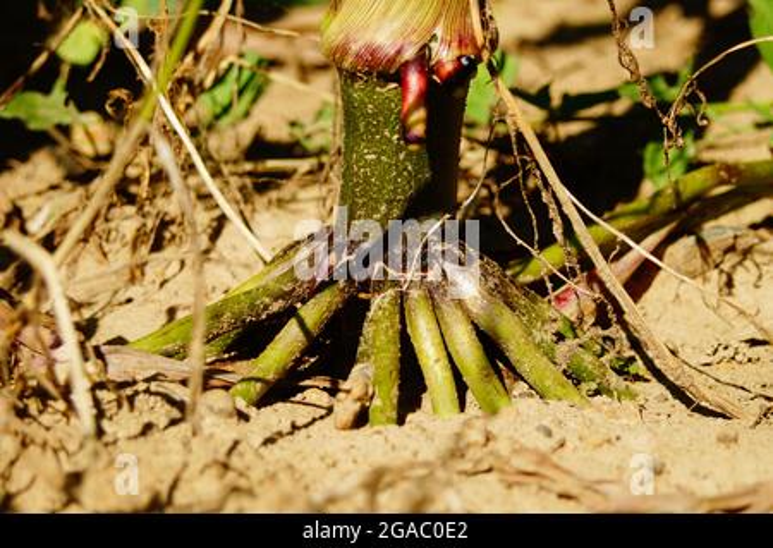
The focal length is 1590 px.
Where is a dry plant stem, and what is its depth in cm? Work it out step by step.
Pixel: (607, 270)
Edges: (497, 78), (727, 414)
Apparent span = sqrt((727 - 497)^2 + (414 - 78)^2) = 407 px
Real span ≈ 8.8 cm
Depth = focal length * real span / apparent span = 1590 * 8.8 / 407 = 34.4 cm
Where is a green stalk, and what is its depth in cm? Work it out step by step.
Pixel: (229, 316)
Edges: (136, 349), (313, 282)
Apparent span = sqrt((313 - 136)^2 + (349 - 282)^2) = 189 px
Real span ≈ 4.2 cm
Depth = focal length * real span / apparent span = 1590 * 4.2 / 189 = 35.3 cm
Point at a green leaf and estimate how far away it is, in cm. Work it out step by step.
Pixel: (486, 90)
Edges: (469, 121), (509, 55)
Apparent span = sqrt((509 - 469)^2 + (121 - 55)^2) = 77 px
Real span ≈ 2.0 cm
Depth = focal length * real span / apparent span = 1590 * 2.0 / 77 = 41.3 cm
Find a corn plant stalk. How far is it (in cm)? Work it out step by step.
Pixel: (390, 157)
Edges: (382, 76), (409, 217)
Apparent span = sqrt((409 - 382)^2 + (217 - 76)^2) = 144 px
Real span ≈ 3.2 cm
Depth = focal length * real span / apparent span = 1590 * 3.2 / 144 = 35.3 cm
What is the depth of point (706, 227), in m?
0.411
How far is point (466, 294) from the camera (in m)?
0.352
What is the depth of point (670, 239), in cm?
40.7
